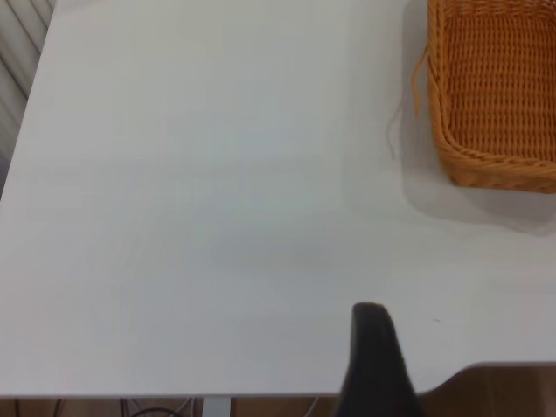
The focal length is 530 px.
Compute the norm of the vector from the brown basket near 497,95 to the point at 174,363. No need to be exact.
43 cm.

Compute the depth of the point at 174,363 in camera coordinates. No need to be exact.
47 cm.

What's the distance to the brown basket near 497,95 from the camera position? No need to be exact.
57 cm.

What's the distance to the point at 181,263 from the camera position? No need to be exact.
51 cm.

